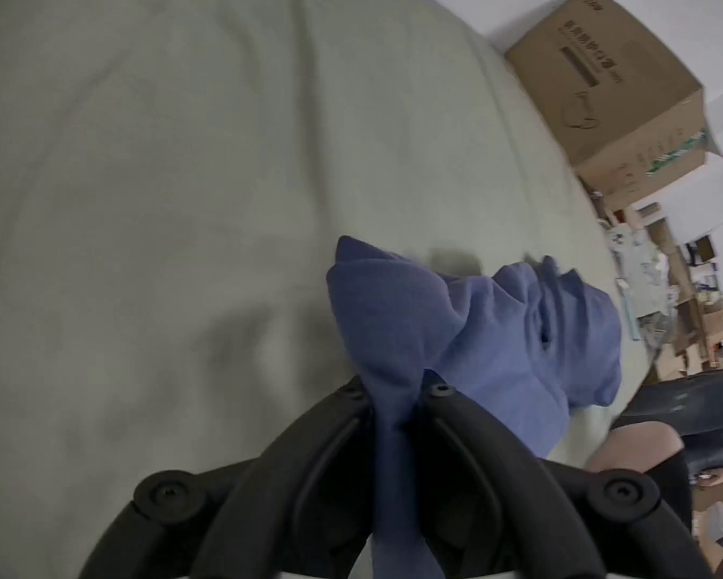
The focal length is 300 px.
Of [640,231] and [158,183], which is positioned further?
[640,231]

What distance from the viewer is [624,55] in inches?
18.25

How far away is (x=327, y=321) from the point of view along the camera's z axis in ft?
0.541

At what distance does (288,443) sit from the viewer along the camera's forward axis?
73 millimetres

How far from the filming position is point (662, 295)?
638 millimetres

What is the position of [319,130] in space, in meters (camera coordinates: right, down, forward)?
(-0.033, -0.116, 0.203)

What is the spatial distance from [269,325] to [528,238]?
0.316 metres

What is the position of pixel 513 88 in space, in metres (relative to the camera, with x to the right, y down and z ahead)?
(0.418, -0.556, 0.648)

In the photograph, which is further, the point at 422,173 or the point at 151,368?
the point at 422,173

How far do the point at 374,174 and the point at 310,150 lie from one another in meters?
0.053

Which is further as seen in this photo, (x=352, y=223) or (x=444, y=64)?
(x=444, y=64)

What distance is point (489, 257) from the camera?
0.874ft

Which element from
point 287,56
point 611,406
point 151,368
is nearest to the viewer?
point 151,368

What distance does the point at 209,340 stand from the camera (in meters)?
0.131

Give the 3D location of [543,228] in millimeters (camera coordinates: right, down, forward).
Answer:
(254, -81, 369)

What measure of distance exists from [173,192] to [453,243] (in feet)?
0.680

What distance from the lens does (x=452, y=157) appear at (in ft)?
0.958

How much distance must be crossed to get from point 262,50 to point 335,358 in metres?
0.249

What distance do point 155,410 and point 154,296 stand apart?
0.051 meters

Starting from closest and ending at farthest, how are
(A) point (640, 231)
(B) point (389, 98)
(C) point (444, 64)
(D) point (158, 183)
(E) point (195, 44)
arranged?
(D) point (158, 183), (E) point (195, 44), (B) point (389, 98), (C) point (444, 64), (A) point (640, 231)

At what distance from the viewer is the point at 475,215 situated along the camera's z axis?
0.276 metres

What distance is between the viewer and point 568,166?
678 mm

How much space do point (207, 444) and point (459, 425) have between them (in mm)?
109
